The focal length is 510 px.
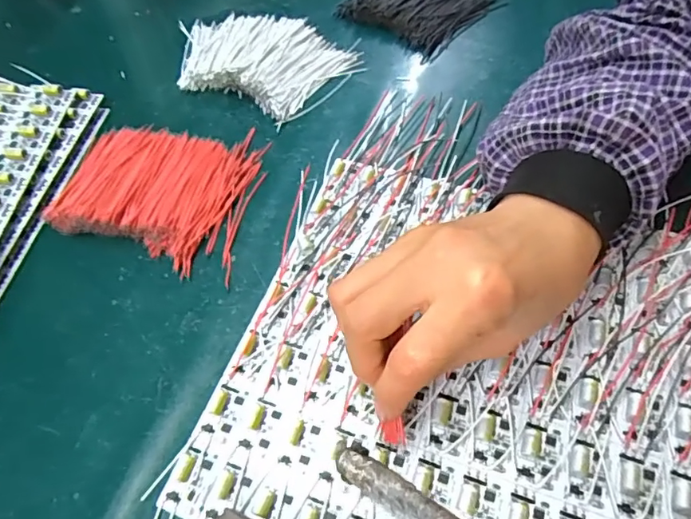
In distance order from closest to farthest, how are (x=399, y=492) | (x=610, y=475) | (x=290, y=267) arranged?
(x=399, y=492), (x=610, y=475), (x=290, y=267)

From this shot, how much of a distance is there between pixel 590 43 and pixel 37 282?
0.378 m

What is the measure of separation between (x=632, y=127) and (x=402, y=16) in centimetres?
25.1

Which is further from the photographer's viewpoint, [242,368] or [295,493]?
[242,368]

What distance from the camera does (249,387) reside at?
0.277 meters

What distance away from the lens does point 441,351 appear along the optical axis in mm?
206

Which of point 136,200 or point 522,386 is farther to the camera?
point 136,200

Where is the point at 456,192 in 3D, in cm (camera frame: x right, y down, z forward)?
(7.2, -4.4, 33.3)

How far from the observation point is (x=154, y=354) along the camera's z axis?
0.294 m

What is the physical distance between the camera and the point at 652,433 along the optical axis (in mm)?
249

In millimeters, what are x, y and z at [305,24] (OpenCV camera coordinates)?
(-34, -201, 435)

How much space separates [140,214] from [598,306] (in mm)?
288

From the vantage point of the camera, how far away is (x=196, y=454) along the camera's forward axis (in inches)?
10.20

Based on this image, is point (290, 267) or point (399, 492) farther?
point (290, 267)

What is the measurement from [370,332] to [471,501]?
0.303 ft

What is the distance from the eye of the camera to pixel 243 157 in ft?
1.232

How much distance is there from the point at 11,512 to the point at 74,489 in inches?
1.20

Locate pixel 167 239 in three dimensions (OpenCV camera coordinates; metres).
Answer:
(-0.115, -0.013, 0.329)

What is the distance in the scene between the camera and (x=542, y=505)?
23.7 centimetres

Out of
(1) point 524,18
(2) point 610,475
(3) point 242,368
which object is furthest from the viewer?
(1) point 524,18

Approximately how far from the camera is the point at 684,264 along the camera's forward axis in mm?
298

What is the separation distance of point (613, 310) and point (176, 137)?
0.313m

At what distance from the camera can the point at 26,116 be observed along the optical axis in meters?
0.385
